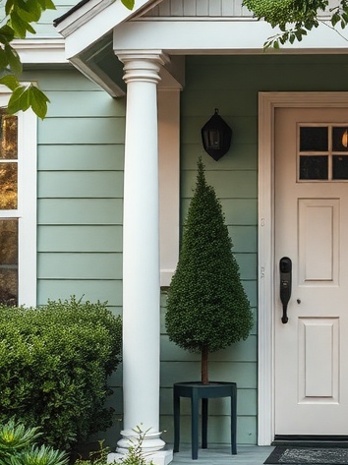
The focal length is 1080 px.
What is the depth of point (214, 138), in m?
7.211
